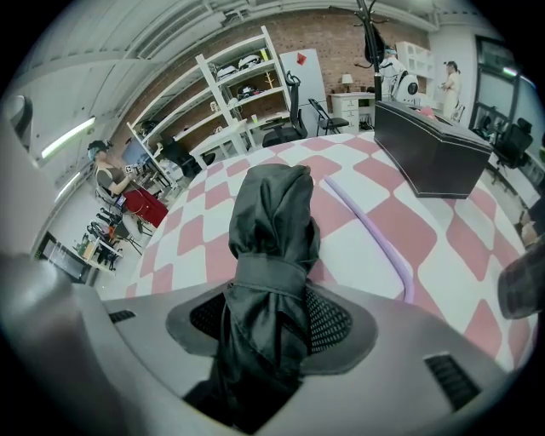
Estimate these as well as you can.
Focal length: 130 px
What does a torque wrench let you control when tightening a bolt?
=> How much turning force is applied
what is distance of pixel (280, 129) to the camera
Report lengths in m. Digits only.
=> 1.29
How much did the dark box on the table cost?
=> I can't tell what the box cost from a photo.
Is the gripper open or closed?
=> The gripper looks open, with its two sides apart and the folded black item between them.
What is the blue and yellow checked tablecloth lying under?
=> The checked tablecloth is actually pink and white, and it lies under things such as a dark box and a thin purple strip.
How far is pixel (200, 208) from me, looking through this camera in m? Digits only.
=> 0.27
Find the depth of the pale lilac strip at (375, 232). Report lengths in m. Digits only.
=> 0.11
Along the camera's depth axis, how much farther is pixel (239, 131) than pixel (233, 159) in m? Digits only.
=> 0.95
